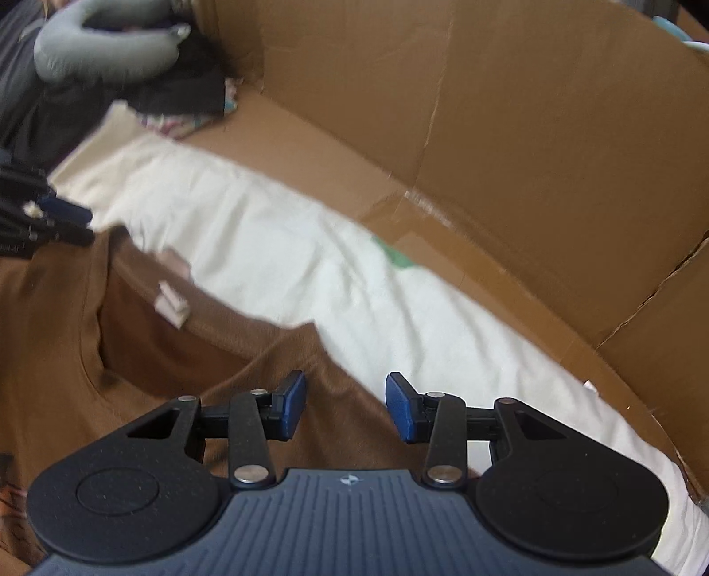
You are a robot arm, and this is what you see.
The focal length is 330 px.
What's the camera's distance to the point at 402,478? 5.6 centimetres
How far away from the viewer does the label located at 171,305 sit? 18.3 centimetres
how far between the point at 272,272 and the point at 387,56 20.3 centimetres
